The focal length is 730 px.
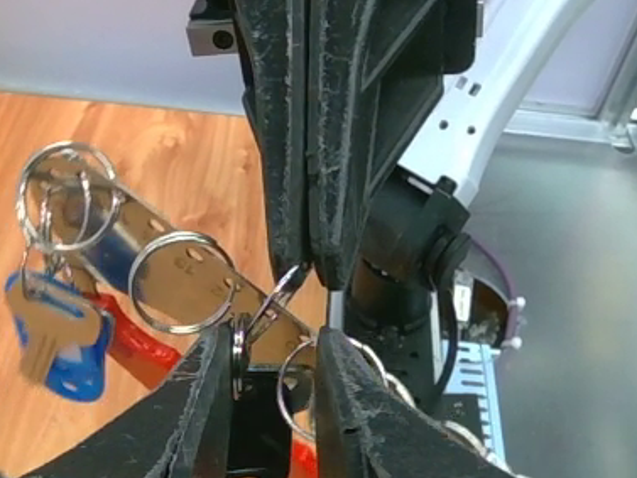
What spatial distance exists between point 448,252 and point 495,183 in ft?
0.87

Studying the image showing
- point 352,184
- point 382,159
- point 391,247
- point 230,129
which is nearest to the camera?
point 352,184

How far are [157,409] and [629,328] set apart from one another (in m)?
0.59

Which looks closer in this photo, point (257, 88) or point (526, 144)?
point (257, 88)

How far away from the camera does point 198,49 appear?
202 millimetres

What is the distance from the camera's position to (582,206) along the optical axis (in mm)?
720

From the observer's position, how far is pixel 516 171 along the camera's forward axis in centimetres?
74.7

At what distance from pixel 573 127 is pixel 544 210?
0.14 metres

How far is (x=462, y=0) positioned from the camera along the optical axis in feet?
0.59

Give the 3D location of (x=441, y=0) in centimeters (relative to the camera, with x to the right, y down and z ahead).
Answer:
(2.9, -5.7, 17.7)

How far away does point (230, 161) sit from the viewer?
71.6 centimetres

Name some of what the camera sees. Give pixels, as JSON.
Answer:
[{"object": "blue-headed key", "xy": [58, 336]}, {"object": "small silver ring", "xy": [293, 382]}, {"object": "black-headed key", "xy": [259, 446]}]

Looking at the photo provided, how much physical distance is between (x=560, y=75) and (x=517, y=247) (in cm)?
22.9

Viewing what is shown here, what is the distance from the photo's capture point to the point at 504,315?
61.1cm

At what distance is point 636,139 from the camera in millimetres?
800

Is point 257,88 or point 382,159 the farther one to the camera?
point 382,159

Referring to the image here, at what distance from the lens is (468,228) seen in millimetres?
682

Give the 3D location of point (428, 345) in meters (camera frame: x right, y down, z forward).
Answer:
(0.085, 0.083, 0.573)
